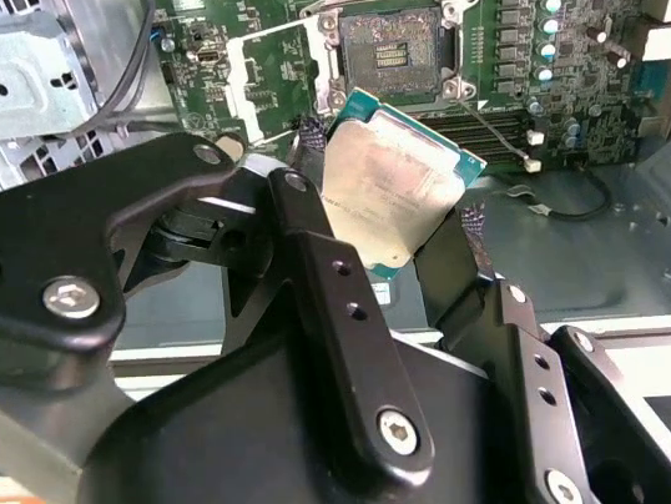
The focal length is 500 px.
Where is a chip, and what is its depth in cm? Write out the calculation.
Pixel: (391, 49)
Opposite edges: (343, 54), (440, 50)
Span in the image = sqrt((440 - 343)^2 + (54 - 50)^2) = 97 px
Physical span ≈ 5.8 cm
Depth = focal length * physical span / span in the image = 500 * 5.8 / 97 = 29.9 cm
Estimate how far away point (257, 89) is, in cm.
31.5
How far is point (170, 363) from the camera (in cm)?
24.0
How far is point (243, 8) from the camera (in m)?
0.286
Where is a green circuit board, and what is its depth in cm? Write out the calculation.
Pixel: (429, 18)
Opposite edges: (164, 49), (622, 49)
Span in the image = 622 - 164 = 458 px
Physical span ≈ 27.6 cm
Depth = focal length * physical span / span in the image = 500 * 27.6 / 458 = 30.1 cm
